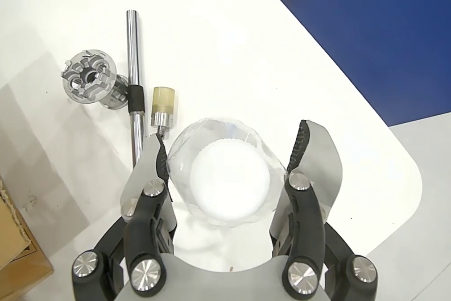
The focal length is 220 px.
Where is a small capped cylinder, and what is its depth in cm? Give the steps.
Pixel: (163, 108)
Opposite edges: (151, 111), (174, 113)
Apparent span = sqrt((174 - 151)^2 + (113 - 111)^2) = 23 px
Actual span: about 2.5 cm
Distance = focal length * actual span / apparent span = 220 * 2.5 / 23 = 23.9 cm
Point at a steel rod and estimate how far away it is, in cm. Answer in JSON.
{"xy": [134, 79], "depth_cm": 25.8}
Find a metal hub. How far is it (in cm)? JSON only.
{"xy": [91, 79], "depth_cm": 22.0}
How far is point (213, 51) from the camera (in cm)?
27.1
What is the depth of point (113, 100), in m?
0.251
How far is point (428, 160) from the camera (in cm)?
81.5
